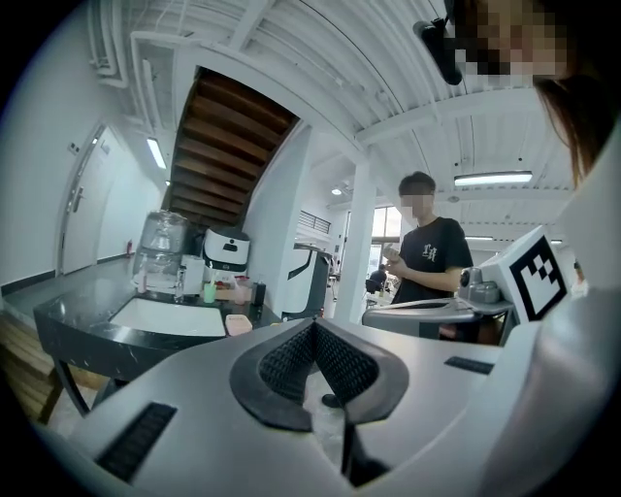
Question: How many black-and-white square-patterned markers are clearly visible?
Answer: There is one black-and-white patterned marker.

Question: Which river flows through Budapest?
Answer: The Danube flows through Budapest.

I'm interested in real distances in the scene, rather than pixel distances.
Question: Pixel (x=251, y=190) from pixel (x=424, y=151), distance? Roughly is fine.
Answer: 2.7 metres

Question: Give me the difference in range between pixel (x=215, y=195) and the spot @ (x=238, y=323), the first being farther. Roughly is fine.
Answer: 1.7 metres

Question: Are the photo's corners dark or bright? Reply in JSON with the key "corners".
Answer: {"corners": "dark"}

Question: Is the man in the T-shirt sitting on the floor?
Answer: No, he's upright.

